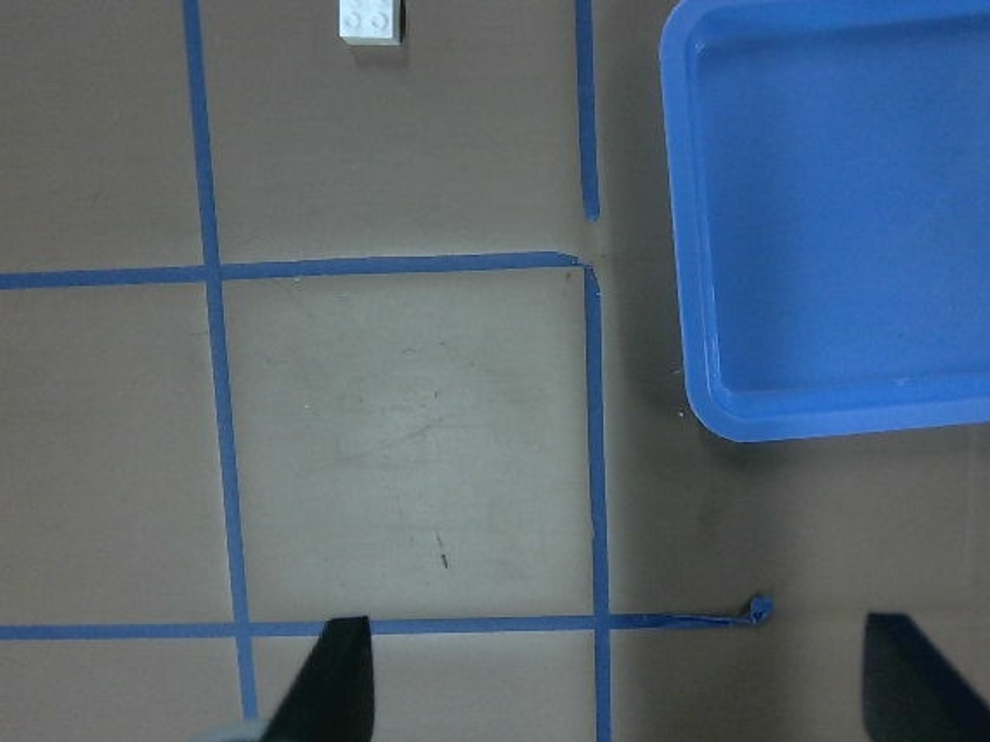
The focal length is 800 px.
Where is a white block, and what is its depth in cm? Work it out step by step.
Location: (368, 2)
Endpoints: (338, 13), (401, 13)
Span in the image = 401 - 338 = 63 px
Real span ≈ 3.6 cm
Depth = focal length × real span / span in the image = 800 × 3.6 / 63 = 45.7 cm
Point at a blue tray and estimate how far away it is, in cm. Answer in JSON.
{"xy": [888, 132], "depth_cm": 48.8}
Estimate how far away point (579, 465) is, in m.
0.522
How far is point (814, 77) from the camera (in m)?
0.486
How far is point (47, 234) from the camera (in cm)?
51.5
